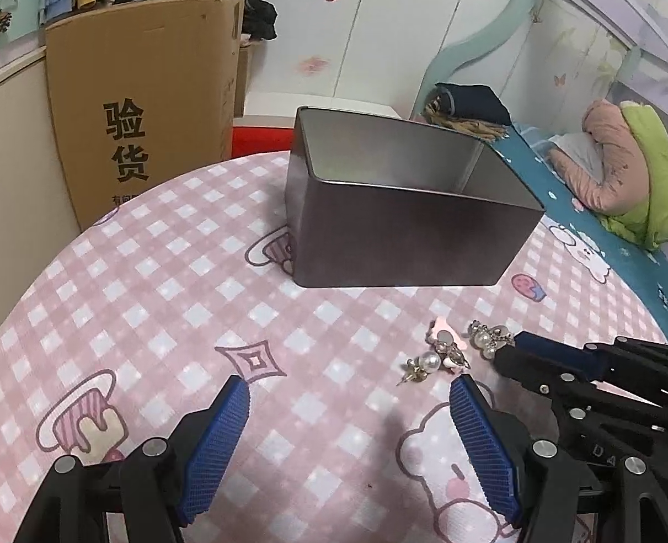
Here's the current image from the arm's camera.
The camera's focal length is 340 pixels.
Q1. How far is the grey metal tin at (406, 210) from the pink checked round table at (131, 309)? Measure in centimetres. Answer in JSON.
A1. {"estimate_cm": 15.1}

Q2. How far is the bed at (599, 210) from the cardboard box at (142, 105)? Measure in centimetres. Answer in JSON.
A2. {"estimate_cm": 158.1}

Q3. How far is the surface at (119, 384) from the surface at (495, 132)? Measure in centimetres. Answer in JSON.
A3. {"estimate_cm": 153.8}

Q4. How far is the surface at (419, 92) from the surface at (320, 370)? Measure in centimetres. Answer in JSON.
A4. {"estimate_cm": 156.9}

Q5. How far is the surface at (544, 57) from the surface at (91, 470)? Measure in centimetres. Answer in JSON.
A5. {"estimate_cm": 197.4}

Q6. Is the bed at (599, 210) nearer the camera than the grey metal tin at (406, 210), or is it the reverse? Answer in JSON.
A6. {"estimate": "grey metal tin"}

